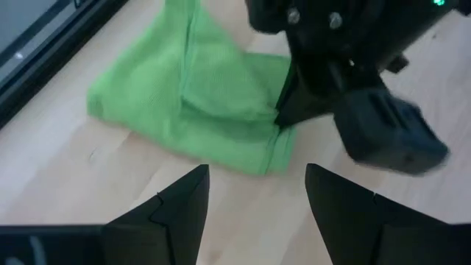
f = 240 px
Shift the hand to face the cloth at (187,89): how much over and up or down?
[A] left 6.0 cm, up 1.7 cm [B] right 6.0 cm, up 1.7 cm
Answer: A
How much more forward travel do the fingers need to be level with the cloth?
[A] 13.8 cm [B] 6.6 cm
Answer: A
